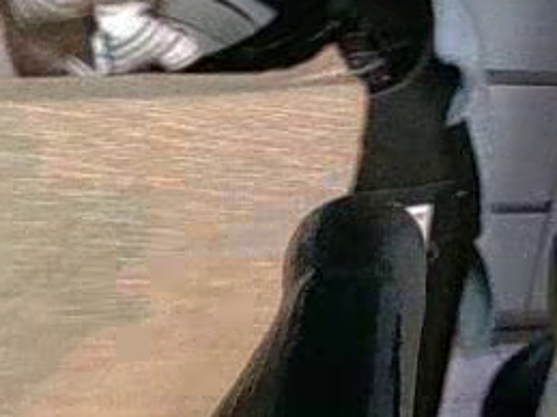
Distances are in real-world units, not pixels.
Prompt: Distance between the spot at (x=467, y=308) and the spot at (x=465, y=80) please
Response: Around 14.3 cm.

Prompt: So is the spot at (x=37, y=112) further from the camera than 70 cm, would you say? True or false?
Response: false

Prompt: I'd like the distance from the camera to the spot at (x=35, y=304).
Response: It's 42.2 cm away.

Prompt: Distance from camera: which is greater, the spot at (x=465, y=80) or the spot at (x=467, y=308)?
Response: The spot at (x=467, y=308) sits farther back.

Prompt: distance from camera to the spot at (x=444, y=250)?
Response: Looks like 46.7 cm.

Prompt: Compute the depth of the spot at (x=226, y=119) in camera coordinates.
Response: It's 40.6 cm away.

